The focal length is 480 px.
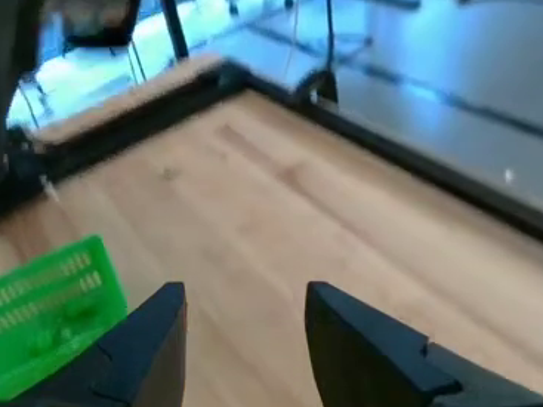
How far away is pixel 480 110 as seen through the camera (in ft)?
7.034

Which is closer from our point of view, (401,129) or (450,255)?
(450,255)

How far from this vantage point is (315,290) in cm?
10.2

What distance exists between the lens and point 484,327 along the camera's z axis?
361 millimetres

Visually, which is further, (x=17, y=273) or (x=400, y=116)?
(x=400, y=116)

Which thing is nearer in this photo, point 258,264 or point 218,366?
point 218,366

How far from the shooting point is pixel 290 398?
1.099ft

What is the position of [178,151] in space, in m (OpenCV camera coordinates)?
(-0.120, -0.066, 0.603)

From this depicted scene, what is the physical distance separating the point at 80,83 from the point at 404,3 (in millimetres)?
2090

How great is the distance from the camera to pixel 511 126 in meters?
2.030

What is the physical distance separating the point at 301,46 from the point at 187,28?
0.975 m

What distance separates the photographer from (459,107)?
7.171 feet

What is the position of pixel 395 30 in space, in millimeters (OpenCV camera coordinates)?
(694, -987, 2879)

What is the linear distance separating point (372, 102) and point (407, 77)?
27.1cm

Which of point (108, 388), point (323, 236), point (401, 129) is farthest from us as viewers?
point (401, 129)

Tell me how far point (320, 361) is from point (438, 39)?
289.4 cm

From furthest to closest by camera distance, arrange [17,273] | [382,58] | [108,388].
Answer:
[382,58]
[17,273]
[108,388]

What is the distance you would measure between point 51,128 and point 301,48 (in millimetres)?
2373

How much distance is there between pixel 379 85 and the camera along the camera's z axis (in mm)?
2440

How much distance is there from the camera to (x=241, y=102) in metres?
0.673

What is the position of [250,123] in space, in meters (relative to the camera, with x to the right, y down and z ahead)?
(-0.029, -0.103, 0.627)

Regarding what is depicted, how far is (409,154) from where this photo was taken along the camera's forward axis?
0.509 meters

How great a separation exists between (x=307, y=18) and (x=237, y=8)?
2.053ft
